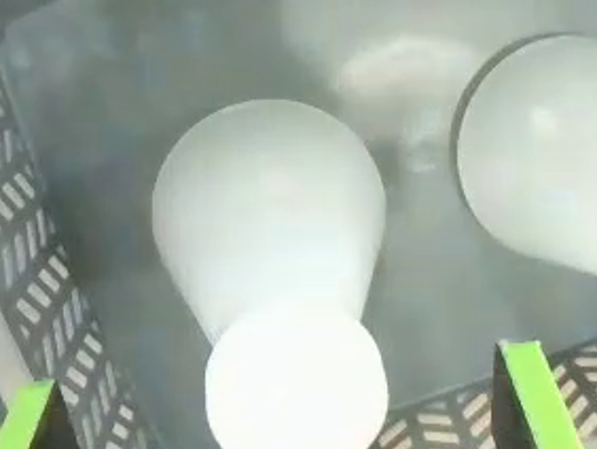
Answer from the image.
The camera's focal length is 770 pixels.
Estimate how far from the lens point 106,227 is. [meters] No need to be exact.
Depth: 0.29 meters.
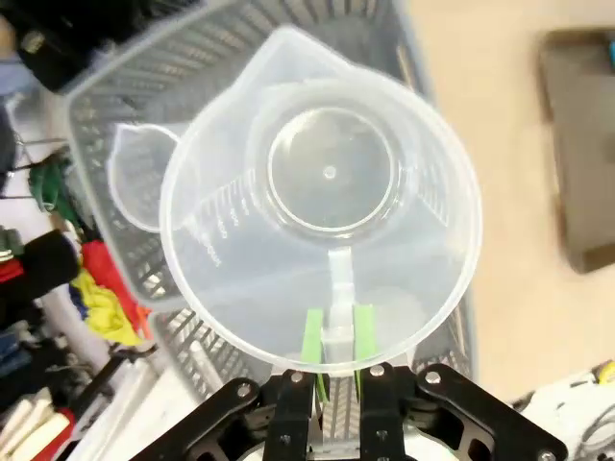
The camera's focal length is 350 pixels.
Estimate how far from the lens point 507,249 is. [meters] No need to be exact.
Depth: 0.37 meters.
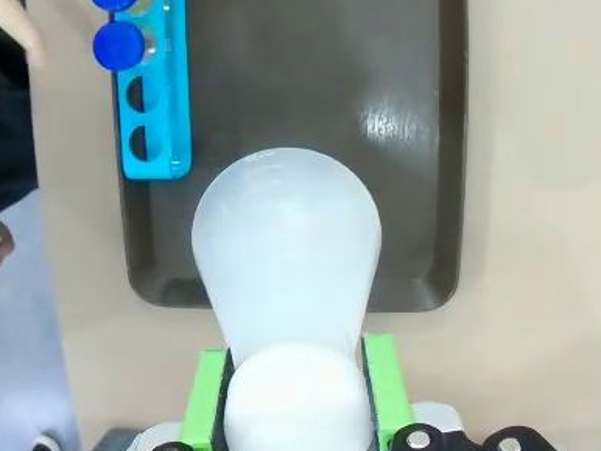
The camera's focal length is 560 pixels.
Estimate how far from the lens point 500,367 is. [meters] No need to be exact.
Depth: 0.52 meters.
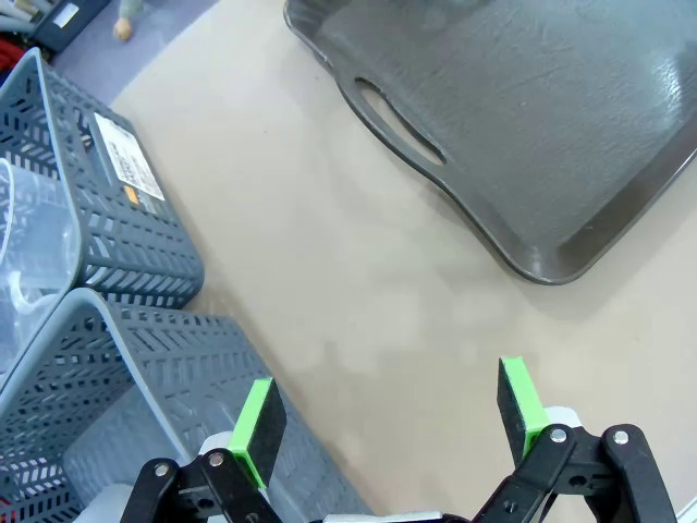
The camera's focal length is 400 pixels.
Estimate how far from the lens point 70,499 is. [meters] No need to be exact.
Depth: 0.28 meters.
